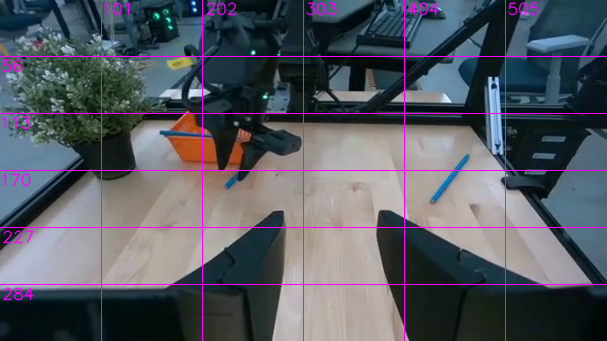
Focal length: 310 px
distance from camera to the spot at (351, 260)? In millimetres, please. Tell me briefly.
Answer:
Close to 377 mm.
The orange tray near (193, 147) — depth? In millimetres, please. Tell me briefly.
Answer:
Roughly 529 mm.
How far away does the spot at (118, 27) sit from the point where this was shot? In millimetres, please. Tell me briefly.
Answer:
The spot at (118, 27) sits about 3890 mm away.
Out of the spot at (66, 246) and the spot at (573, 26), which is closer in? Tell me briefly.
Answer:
The spot at (66, 246) sits closer.
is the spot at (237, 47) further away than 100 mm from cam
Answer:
Yep
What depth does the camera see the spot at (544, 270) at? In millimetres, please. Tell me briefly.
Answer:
Roughly 358 mm.
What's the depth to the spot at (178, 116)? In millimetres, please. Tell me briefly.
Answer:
That's 690 mm.
